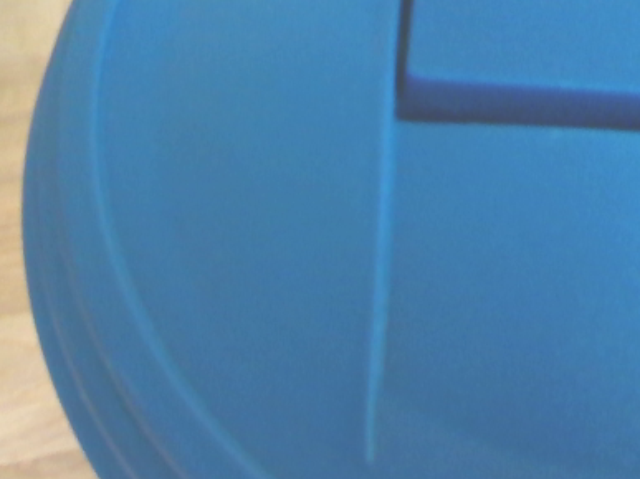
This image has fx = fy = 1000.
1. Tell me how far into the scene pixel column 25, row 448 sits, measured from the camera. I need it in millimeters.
roughly 335mm
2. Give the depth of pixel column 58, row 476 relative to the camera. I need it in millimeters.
roughly 333mm
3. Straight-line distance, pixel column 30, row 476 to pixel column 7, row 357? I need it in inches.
roughly 1.7in
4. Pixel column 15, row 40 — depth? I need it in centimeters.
roughly 38.6cm
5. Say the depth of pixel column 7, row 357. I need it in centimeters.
roughly 34.4cm
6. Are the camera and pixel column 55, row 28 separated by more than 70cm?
no
